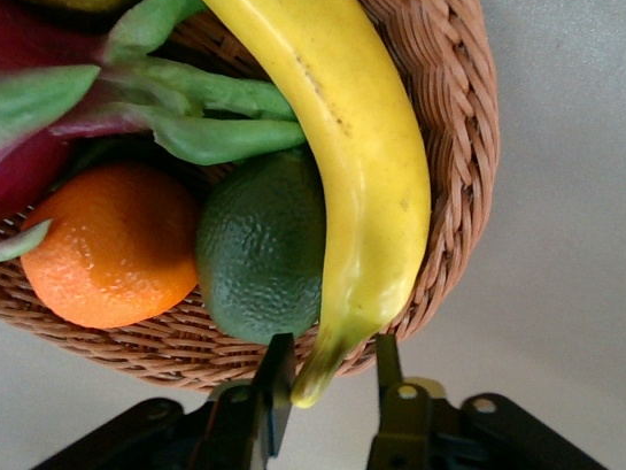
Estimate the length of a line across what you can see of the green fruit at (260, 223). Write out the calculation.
Real size ≈ 7.4 cm
Opposite edges: (260, 156), (260, 343)
Size in the image = 343 − 156 = 187 px
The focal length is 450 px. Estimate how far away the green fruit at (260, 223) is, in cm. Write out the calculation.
Depth = focal length × real size / size in the image = 450 × 7.4 / 187 = 17.8 cm
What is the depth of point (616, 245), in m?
0.233
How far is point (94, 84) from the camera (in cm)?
15.3
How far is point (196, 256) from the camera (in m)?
0.175
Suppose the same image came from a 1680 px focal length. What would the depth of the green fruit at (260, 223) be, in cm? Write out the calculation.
Depth = focal length × real size / size in the image = 1680 × 7.4 / 187 = 66.5 cm
